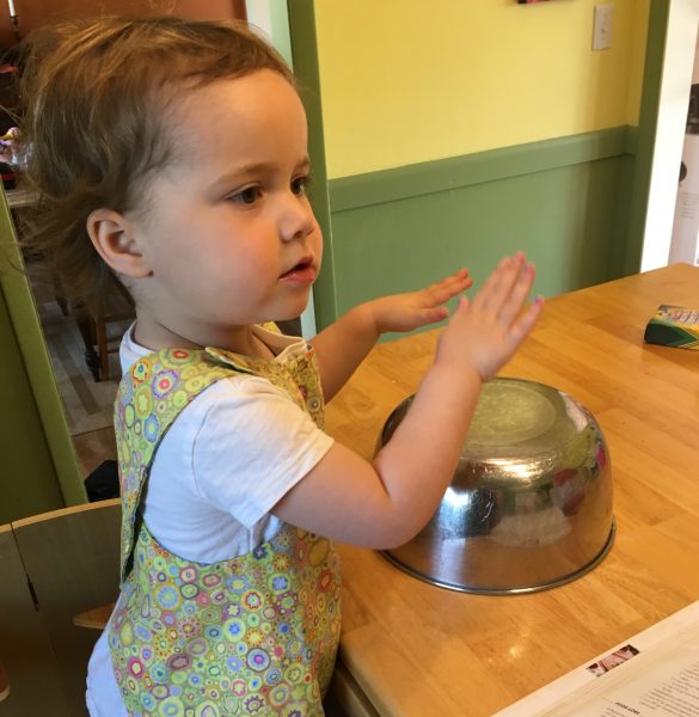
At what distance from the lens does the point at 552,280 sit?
99.5 inches

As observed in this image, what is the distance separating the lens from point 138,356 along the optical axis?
2.19 ft

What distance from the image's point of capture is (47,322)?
2.01 meters

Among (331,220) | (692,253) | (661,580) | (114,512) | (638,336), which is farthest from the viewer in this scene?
(692,253)

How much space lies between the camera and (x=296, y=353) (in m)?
0.75

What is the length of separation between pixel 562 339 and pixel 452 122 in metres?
1.13

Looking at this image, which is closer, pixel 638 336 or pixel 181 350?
pixel 181 350

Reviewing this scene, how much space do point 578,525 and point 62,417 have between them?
1.18 metres

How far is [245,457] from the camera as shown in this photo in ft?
1.85

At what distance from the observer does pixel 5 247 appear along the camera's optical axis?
137 cm

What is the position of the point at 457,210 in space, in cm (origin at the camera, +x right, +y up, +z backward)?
(32, 44, -221)

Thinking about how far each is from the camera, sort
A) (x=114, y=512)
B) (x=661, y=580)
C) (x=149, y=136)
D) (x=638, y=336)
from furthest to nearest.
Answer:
(x=638, y=336)
(x=114, y=512)
(x=661, y=580)
(x=149, y=136)

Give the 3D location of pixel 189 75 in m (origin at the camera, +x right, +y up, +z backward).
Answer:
(-0.13, 0.22, -0.58)

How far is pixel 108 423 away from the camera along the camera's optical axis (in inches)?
92.7

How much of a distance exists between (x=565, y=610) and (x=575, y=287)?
2.09 metres

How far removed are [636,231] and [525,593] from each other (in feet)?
6.87

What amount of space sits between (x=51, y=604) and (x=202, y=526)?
1.32 feet

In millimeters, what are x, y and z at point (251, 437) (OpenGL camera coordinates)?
(-75, -61, -562)

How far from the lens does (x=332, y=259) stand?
1.97m

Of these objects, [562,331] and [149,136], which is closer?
[149,136]

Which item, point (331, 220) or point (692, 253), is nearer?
point (331, 220)

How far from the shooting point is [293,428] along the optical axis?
0.58 metres

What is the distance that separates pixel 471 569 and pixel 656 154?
207 cm
